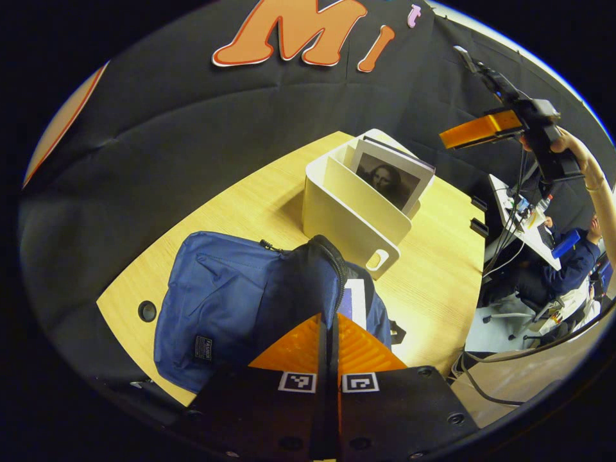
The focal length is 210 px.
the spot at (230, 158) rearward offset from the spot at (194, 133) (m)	0.154
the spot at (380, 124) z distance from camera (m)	1.011
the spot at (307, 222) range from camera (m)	0.457
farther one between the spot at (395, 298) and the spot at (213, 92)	spot at (395, 298)
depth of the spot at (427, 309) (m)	0.386
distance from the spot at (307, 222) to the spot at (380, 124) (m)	0.988
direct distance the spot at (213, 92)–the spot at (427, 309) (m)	0.679
